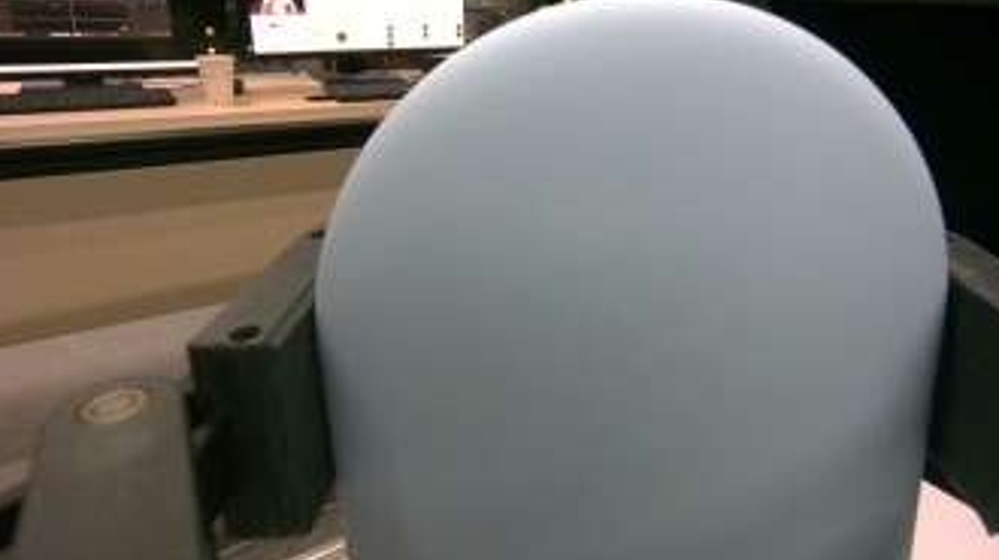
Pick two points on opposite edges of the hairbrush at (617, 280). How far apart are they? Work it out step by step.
Actual size ~ 7.5 cm
Edge pixels: (316, 280), (946, 280)
Apparent size = 946 - 316 = 630 px
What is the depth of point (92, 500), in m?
0.05
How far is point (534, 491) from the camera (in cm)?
7.0
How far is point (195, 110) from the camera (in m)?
1.26
